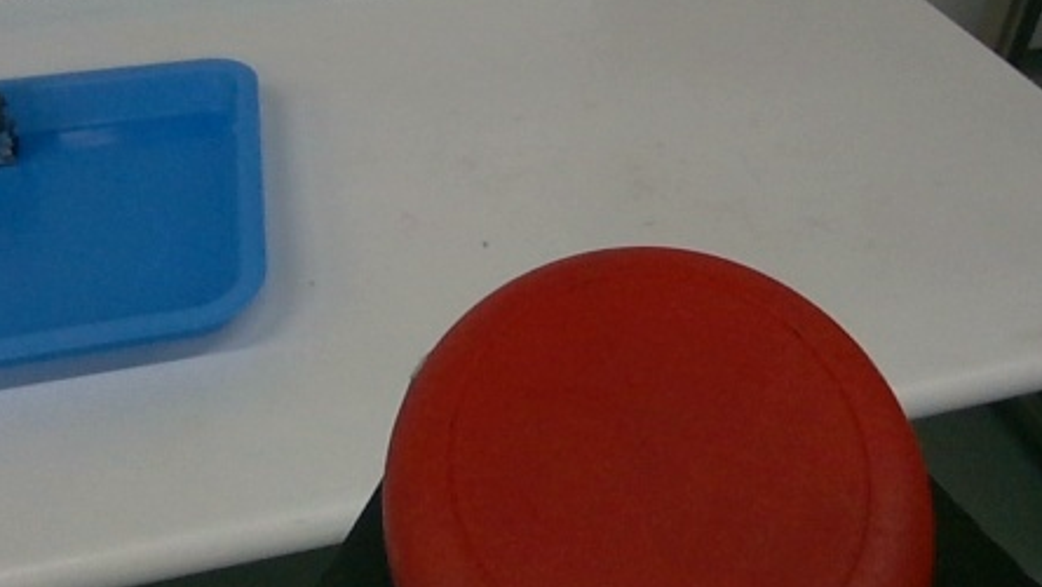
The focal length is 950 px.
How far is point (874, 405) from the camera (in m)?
0.07
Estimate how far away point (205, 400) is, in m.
0.45
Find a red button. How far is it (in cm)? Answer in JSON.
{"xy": [662, 475], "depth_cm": 6.7}
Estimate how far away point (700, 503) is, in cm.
6.6
